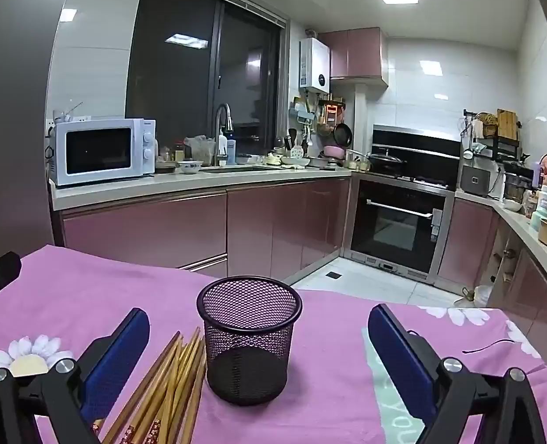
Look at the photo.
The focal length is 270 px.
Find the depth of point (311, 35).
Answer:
About 2.12 m from the camera.
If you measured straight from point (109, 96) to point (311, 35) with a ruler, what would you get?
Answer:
Best guess: 1.95 m.
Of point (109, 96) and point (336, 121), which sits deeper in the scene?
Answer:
Point (336, 121) is deeper.
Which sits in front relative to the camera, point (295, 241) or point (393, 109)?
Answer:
Pretty sure it's point (295, 241).
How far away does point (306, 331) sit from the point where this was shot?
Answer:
Depth: 0.30 m.
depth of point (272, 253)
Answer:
Somewhere near 1.51 m.
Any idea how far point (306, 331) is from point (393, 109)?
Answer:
I get 2.52 m.
